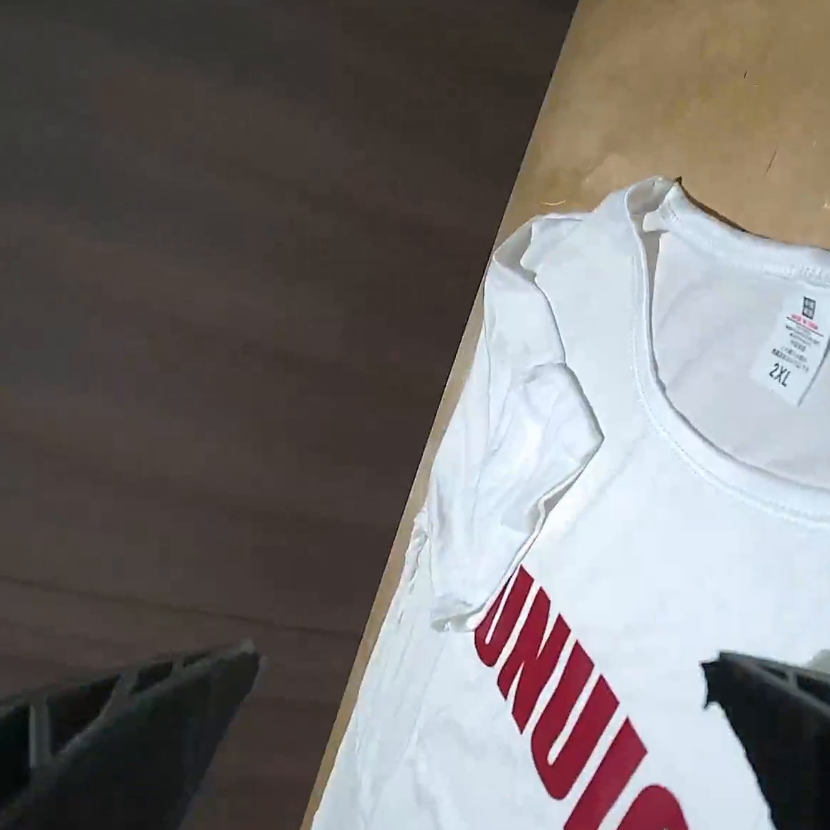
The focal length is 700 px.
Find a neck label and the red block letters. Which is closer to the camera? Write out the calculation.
Neck label: pixel (798, 347), depth ≈ 20.4 cm
Red block letters: pixel (576, 769), depth ≈ 26.3 cm
Comparison: 20.4 < 26.3
Closer: neck label
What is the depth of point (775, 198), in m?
0.228
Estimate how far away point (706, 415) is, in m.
0.237
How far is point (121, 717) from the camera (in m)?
0.076
